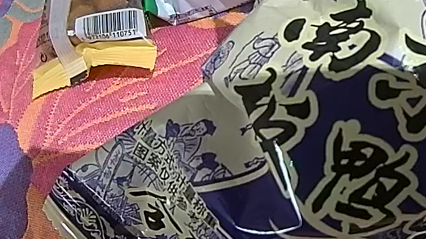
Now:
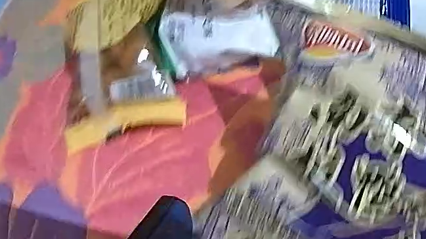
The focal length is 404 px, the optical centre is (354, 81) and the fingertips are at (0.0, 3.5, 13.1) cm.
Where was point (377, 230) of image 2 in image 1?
out of view
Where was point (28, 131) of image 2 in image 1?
[6, 70]
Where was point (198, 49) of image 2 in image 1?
out of view
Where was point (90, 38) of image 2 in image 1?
out of view
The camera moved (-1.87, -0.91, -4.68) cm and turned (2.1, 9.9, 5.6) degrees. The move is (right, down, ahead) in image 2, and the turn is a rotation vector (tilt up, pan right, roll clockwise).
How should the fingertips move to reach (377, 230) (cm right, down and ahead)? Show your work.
Match in image 1: out of view, so can't triangulate
Estimated depth: about 11.9 cm
Right of the camera: about 0.7 cm
Down from the camera: about 4.6 cm
From the fingertips = (right, down, depth) - fingertips = (0.7, 4.6, 11.9) - (0.0, 3.5, 13.1) = (0.7, 1.1, -1.2) cm
If I closed now, would that point be between the fingertips? yes
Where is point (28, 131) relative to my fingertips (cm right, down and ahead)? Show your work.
Match in image 1: (6, 70)
Lens distortion: too large to triangulate
Estimated depth: about 15.2 cm
Right of the camera: about -16.3 cm
Down from the camera: about 2.5 cm
From the fingertips = (right, down, depth) - fingertips = (-16.3, 2.5, 15.2) - (0.0, 3.5, 13.1) = (-16.3, -1.0, 2.1) cm
If I closed now, would that point be between the fingertips? no
